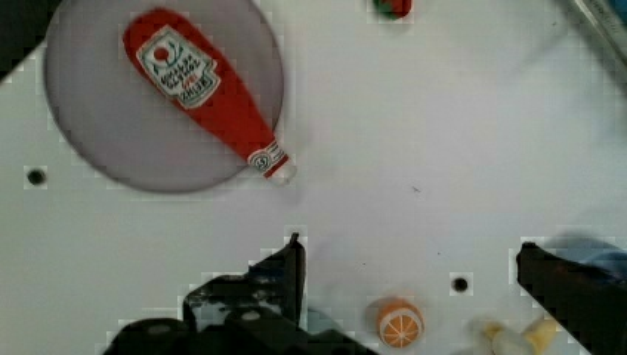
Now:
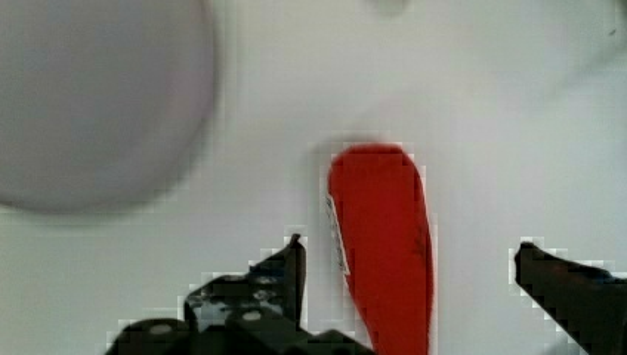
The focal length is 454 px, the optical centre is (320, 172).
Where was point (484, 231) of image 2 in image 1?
[386, 225]
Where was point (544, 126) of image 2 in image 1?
[416, 152]
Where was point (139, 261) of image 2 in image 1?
[163, 272]
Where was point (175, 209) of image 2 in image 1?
[182, 235]
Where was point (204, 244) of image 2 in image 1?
[204, 256]
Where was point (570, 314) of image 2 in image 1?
on the gripper
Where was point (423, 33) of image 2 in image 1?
[330, 103]
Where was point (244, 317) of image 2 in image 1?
on the gripper
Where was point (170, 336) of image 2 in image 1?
on the gripper
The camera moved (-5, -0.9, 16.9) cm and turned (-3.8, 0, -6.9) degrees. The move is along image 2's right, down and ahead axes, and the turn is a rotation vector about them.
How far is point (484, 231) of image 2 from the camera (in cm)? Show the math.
Same point in image 1: (386, 225)
Lens distortion: small
Corrected for the turn = (386, 225) rotated by (3.8, 0, 6.9) degrees = (381, 202)
Shift in x = 381 - 484 = -103 px
Pixels from centre = 381 - 320 = 61 px
Depth = (focal length * move right - pixels from centre * move ahead) / shift = (454 * (-5) - 61 * 16.9) / (-103) = (-2270 - 1030.9) / (-103) = -3300.9 / (-103) = 32.0 cm
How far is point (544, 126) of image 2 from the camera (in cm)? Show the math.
Same point in image 1: (416, 152)
Lens distortion: small
Corrected for the turn = (416, 152) rotated by (3.8, 0, 6.9) degrees = (420, 134)
Shift in x = 420 - 544 = -124 px
Pixels from centre = 420 - 320 = 100 px
Depth = (focal length * move right - pixels from centre * move ahead) / shift = (454 * (-5) - 100 * 16.9) / (-124) = (-2270 - 1690) / (-124) = -3960 / (-124) = 31.9 cm
